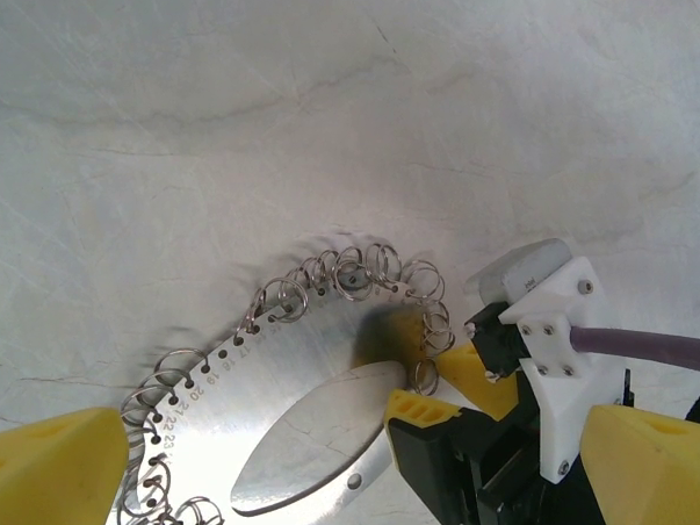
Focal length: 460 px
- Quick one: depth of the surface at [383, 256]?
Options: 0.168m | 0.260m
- 0.260m
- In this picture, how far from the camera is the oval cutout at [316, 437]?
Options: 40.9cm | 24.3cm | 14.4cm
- 24.3cm
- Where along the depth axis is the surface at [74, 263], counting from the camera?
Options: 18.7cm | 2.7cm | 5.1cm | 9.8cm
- 18.7cm
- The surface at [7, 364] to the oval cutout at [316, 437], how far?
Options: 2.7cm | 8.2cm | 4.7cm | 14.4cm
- 14.4cm
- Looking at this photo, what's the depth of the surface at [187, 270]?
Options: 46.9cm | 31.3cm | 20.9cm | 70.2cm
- 20.9cm
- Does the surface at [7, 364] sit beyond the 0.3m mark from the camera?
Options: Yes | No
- No
